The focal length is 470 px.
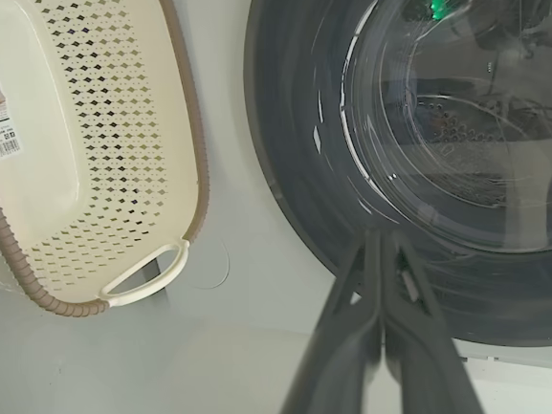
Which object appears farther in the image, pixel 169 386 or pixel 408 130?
pixel 169 386

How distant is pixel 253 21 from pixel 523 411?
4.597 feet

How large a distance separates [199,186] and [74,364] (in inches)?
9.73

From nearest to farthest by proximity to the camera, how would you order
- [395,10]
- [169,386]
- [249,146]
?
1. [395,10]
2. [249,146]
3. [169,386]

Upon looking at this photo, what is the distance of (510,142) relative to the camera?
40.2cm

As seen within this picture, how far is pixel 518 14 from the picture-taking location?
0.36 metres

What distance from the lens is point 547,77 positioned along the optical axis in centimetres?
36.7

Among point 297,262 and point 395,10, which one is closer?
point 395,10

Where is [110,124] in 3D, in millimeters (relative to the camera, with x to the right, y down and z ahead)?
(-169, -86, 528)

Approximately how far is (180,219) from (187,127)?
95 millimetres

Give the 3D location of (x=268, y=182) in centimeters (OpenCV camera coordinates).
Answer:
(-0.6, -2.4, 46.8)

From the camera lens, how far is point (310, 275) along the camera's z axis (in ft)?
1.78

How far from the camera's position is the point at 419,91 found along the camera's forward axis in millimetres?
420

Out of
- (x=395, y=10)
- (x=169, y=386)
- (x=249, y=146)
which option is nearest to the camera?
(x=395, y=10)

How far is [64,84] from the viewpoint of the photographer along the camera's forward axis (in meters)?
0.52

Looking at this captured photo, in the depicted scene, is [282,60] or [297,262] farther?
[297,262]

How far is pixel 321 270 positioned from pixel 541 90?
0.30 m

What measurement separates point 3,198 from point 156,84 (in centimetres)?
17.2

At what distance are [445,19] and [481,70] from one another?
0.06 m

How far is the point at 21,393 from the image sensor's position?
0.52 m

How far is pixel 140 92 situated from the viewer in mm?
500

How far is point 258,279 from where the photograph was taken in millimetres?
578

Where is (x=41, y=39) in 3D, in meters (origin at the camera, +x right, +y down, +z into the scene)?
(-0.223, -0.162, 0.493)
